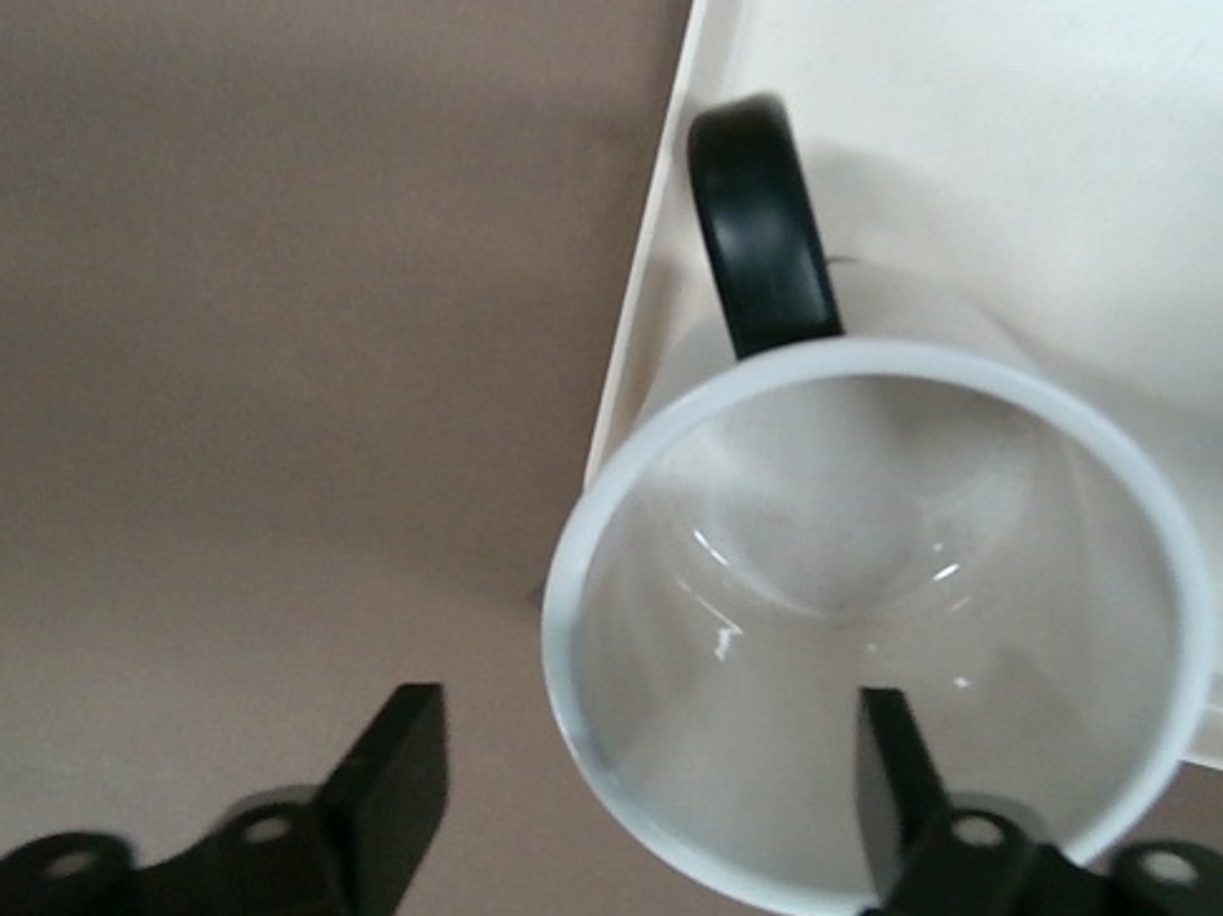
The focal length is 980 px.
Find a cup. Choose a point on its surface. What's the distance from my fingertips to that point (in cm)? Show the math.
Where the fingertips would meet: pixel (648, 762), depth ≈ 16.4 cm
Cup: pixel (876, 620), depth ≈ 22.5 cm
Forward = object depth - fingertip depth = 22.5 - 16.4 = 6.1 cm
Right of the fingertips ≈ 4.9 cm
Down from the fingertips ≈ -1.0 cm
Total distance = √(forward² + right² + down²) = √(6.1² + 4.9² + (-1.0)²) = 7.9 cm
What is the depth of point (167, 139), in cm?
21.0
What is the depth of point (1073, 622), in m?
0.174
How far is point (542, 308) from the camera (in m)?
0.217
